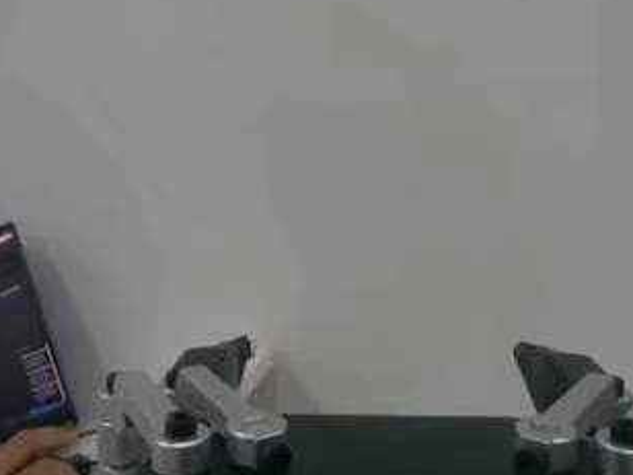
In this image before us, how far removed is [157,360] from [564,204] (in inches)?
19.77

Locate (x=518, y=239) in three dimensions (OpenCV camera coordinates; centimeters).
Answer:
(20.8, 0.2, 68.1)

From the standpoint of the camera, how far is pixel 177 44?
74.3 cm

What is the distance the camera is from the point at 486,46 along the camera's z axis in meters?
0.649

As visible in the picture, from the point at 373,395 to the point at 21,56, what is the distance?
56.7 centimetres

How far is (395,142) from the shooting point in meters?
0.697

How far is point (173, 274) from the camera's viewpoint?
805mm

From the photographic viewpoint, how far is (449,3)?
0.651m

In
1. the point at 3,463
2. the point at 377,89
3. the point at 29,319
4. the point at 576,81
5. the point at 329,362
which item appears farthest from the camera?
the point at 29,319

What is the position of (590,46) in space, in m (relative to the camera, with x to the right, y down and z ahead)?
(0.264, -0.183, 0.621)

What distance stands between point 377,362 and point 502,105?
1.014 ft

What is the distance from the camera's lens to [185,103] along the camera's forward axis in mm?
755

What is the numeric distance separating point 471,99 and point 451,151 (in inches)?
2.20

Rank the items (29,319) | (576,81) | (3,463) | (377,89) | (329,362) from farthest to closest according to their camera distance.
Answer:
(29,319)
(329,362)
(377,89)
(576,81)
(3,463)

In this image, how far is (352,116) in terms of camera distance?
70.4 cm

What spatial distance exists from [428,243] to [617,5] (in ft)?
0.977

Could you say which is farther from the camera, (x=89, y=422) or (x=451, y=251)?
(x=89, y=422)

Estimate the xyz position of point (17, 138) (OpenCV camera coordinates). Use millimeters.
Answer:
(-359, -120, 828)

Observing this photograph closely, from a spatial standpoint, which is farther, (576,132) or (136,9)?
(136,9)

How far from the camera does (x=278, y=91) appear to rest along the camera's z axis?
72.1cm

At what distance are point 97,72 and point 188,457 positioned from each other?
0.702 m

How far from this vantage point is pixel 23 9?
78.8cm
